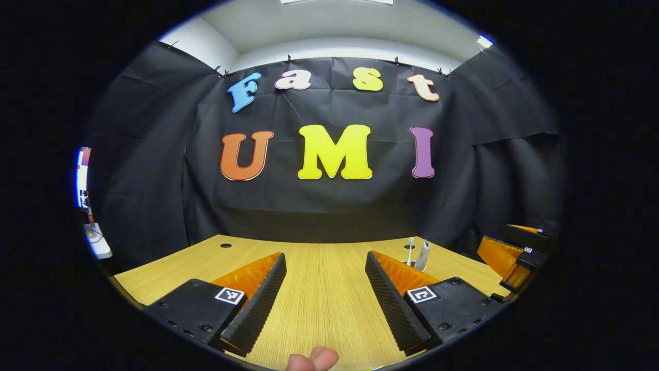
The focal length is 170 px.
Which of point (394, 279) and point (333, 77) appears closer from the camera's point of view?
point (394, 279)

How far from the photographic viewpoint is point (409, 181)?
0.655 metres

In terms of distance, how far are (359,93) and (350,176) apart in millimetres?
455

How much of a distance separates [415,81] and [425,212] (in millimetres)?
802

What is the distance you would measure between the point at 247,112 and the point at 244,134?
13.9 centimetres

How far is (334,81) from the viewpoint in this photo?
640mm

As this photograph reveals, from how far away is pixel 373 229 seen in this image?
66.8cm

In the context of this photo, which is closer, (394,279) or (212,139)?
(394,279)

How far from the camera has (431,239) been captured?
0.649m

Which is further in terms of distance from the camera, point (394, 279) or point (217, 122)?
point (217, 122)

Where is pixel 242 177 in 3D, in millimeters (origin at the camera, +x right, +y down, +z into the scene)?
(-377, -62, 659)

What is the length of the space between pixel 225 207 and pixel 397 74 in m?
1.186

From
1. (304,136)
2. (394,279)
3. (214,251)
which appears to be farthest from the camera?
(304,136)

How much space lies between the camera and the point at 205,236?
2.132 ft

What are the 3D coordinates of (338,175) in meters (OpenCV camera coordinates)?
(0.043, -0.063, 0.656)

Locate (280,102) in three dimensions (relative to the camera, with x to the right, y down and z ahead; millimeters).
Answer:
(-219, -462, 645)

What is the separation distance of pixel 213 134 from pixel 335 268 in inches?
33.64

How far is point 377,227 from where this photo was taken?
2.190 feet

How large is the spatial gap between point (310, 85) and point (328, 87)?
0.295ft

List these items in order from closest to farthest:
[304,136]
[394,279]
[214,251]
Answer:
[394,279], [214,251], [304,136]

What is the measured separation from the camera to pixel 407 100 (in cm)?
63.9

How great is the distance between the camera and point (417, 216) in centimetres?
66.5

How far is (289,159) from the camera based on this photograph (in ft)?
2.146
